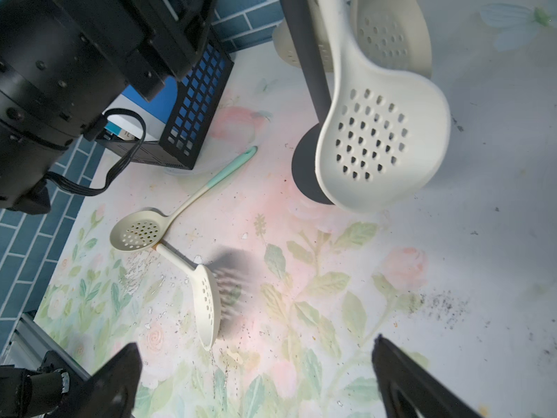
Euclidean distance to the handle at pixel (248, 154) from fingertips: 37.4cm.
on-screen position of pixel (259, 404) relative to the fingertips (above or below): Below.
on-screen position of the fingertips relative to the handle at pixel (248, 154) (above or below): Below.
